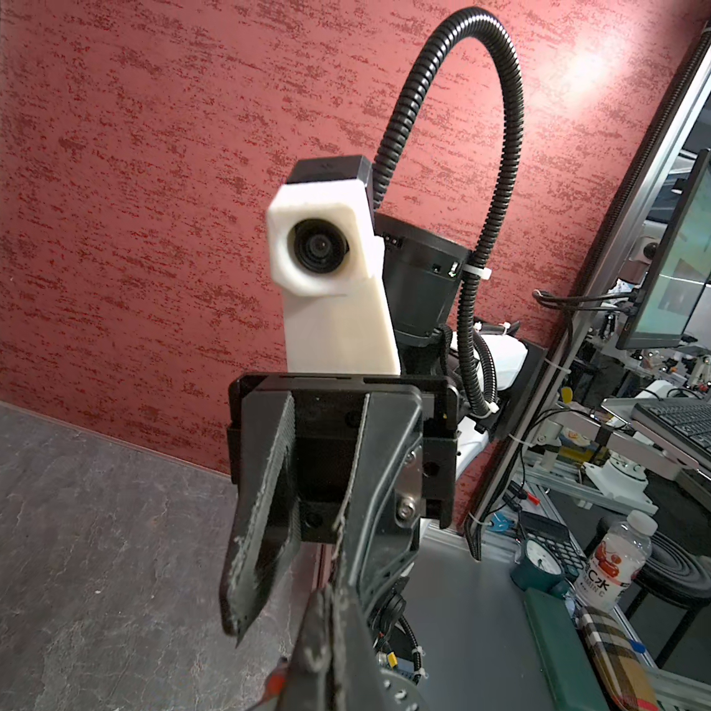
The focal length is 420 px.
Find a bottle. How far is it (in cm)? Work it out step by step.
Location: (621, 553)
Edges: (587, 605), (647, 514)
Apparent span = √((647 − 587)² + (605 − 514)²) = 109 px
Physical span ≈ 18.0 cm
Depth = focal length × physical span ÷ apparent span = 420 × 18.0 ÷ 109 = 69.4 cm
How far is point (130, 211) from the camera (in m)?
0.71
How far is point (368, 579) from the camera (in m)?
0.14
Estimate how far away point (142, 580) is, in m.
0.56
